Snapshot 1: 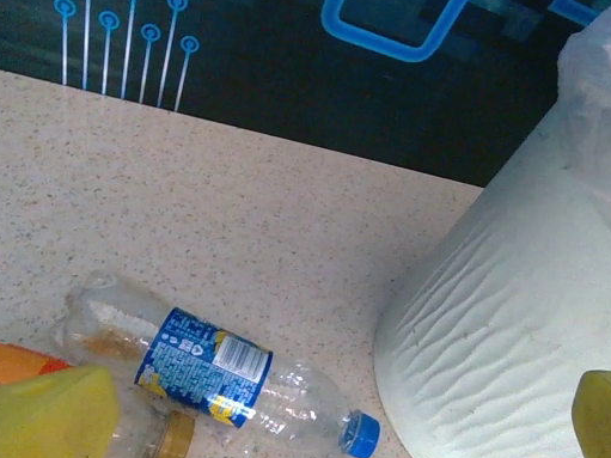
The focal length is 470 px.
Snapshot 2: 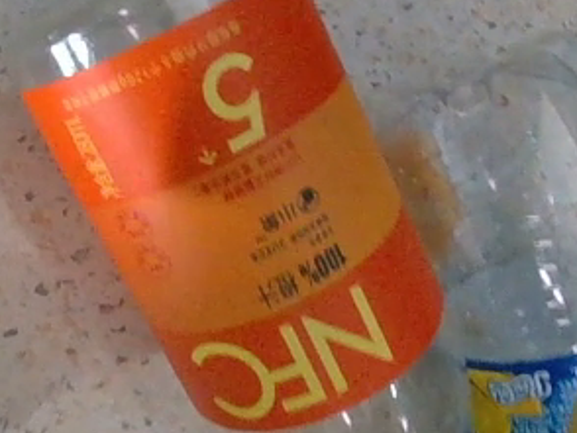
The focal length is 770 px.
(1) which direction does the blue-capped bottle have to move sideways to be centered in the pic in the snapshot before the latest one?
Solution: Right.
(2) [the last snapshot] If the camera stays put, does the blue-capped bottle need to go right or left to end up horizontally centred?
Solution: Left.
